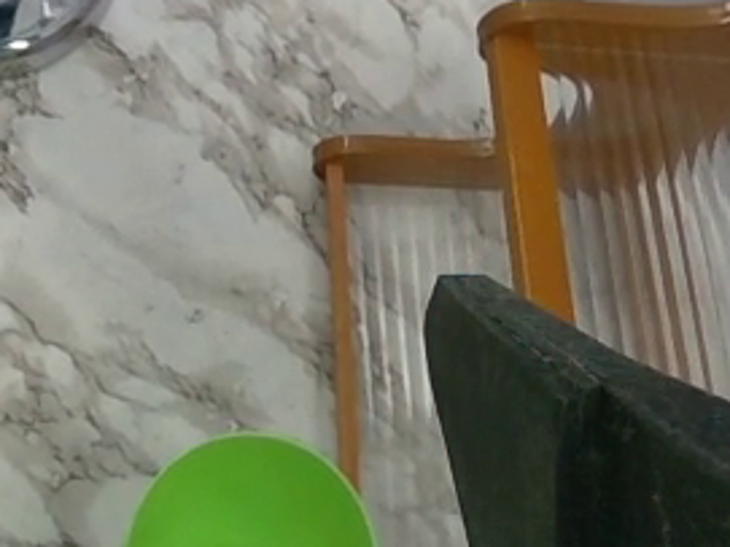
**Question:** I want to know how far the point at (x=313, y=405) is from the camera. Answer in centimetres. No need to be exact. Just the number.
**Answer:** 54

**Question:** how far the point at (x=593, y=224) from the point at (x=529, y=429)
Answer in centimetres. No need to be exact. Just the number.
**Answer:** 51

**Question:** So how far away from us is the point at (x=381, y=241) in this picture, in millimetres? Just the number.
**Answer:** 578

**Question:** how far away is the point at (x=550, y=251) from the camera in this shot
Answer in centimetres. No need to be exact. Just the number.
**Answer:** 42

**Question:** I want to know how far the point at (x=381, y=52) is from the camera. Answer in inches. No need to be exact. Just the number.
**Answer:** 24

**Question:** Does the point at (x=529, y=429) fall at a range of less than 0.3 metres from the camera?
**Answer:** Yes

